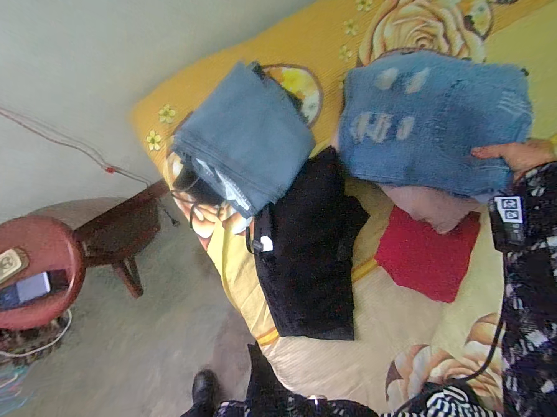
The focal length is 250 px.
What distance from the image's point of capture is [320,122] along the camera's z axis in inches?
22.34

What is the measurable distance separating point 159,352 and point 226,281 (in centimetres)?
83.6

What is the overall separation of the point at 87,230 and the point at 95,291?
279 mm

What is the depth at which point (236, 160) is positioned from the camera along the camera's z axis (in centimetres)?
47.5

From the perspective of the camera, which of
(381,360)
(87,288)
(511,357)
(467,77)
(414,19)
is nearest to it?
(511,357)

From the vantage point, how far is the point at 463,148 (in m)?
0.405

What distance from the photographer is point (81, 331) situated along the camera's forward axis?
1.058 metres

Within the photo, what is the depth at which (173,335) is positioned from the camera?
3.610ft

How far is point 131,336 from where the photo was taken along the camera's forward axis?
109.7 cm

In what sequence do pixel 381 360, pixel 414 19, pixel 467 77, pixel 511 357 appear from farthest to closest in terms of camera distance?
pixel 414 19
pixel 381 360
pixel 467 77
pixel 511 357

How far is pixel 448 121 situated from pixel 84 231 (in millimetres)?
1225

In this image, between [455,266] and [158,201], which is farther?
[158,201]

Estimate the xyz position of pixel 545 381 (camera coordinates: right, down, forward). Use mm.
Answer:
(215, 139, 197)

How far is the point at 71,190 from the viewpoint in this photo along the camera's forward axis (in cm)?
70.1

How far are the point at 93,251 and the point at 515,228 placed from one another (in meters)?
1.288

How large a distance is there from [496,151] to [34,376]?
1656 mm

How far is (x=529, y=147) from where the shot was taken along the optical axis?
350mm

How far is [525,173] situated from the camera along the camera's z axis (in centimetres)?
33.5

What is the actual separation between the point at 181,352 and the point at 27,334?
56.6 cm

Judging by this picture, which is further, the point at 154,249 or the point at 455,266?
the point at 154,249

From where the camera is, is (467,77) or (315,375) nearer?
(467,77)

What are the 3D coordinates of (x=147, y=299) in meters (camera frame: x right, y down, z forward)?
(-0.588, 0.409, 1.104)

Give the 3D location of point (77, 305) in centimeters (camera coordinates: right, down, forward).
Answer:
(-85.8, 41.4, 104.7)
